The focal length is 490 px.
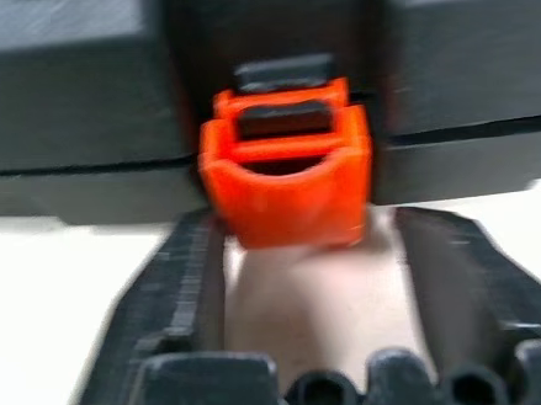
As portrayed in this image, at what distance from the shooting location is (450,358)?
0.077 m

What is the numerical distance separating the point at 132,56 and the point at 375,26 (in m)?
0.037

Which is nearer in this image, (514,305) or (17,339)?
(514,305)

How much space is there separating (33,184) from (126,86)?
39 mm

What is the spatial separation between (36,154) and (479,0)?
0.260 ft

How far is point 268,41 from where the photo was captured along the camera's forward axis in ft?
0.260

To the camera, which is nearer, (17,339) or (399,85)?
(399,85)

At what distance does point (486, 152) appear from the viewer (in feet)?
0.310

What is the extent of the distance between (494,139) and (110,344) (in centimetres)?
7.5

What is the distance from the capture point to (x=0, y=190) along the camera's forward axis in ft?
0.353

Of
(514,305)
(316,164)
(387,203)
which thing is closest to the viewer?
(514,305)

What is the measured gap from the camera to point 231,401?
53 mm

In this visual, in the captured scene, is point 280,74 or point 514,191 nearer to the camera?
point 280,74

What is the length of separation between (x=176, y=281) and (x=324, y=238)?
0.036 metres

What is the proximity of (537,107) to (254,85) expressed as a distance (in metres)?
0.050

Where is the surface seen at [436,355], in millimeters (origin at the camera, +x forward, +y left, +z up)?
(83, -29, -27)

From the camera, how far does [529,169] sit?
0.344 ft

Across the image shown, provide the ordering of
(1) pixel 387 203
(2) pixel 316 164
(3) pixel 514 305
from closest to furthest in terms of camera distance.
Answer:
(3) pixel 514 305 → (2) pixel 316 164 → (1) pixel 387 203

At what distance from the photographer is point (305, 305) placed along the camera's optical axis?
11.2 centimetres

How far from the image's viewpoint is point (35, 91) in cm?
7.7

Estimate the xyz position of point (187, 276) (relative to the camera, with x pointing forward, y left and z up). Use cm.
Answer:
(7.2, 1.2, -1.1)

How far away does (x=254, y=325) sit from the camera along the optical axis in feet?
0.362

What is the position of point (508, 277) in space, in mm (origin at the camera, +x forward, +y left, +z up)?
(71, -35, -11)
